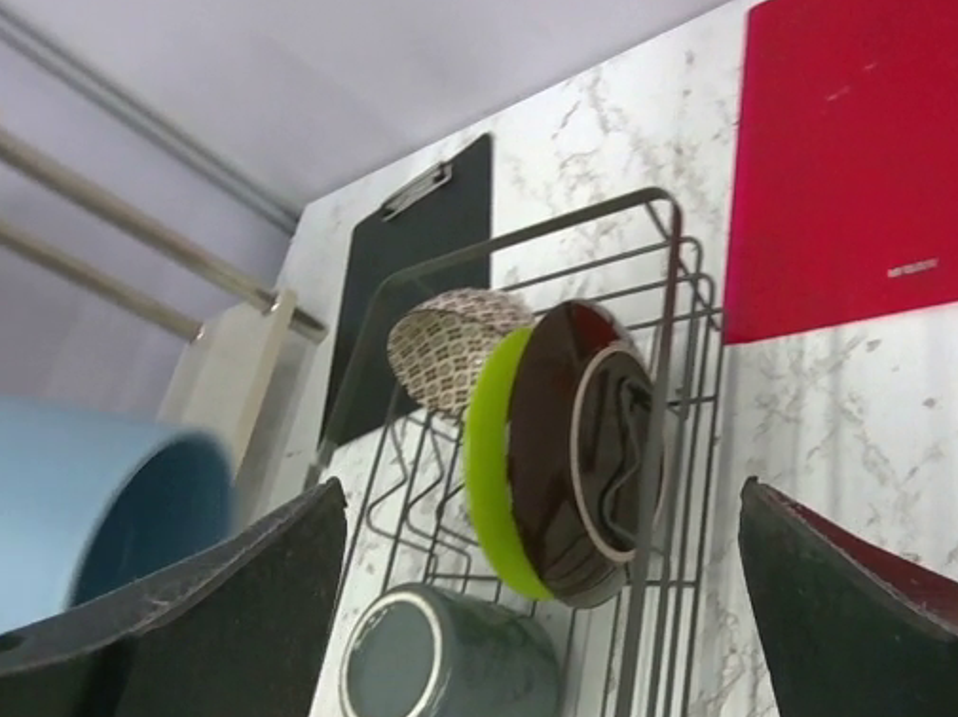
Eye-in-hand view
1. is the gripper right of the light-blue cup
yes
2. Figure out whether the bowl at 442,340 lies left or right of the hand.
left
3. What's the along-axis gap between the gripper tips and the bowl at 442,340 (millimeters)? Leave out the unit.
272
4. How far forward of the tool tip is the light-blue cup, along the tool axis (millimeters)? Leave out the unit.
10
